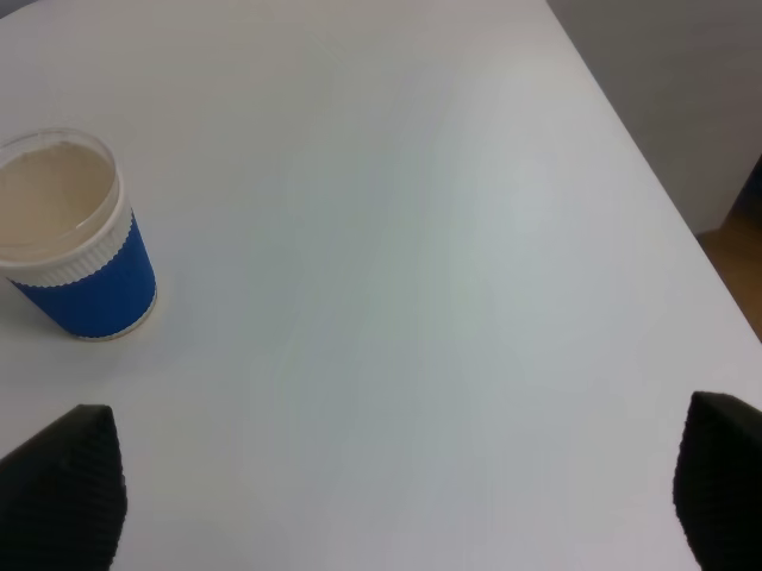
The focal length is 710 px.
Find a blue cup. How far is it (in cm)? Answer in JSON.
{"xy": [77, 255], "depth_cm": 33.7}
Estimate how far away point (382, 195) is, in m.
0.471
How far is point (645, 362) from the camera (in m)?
0.391
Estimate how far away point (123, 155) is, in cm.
49.9
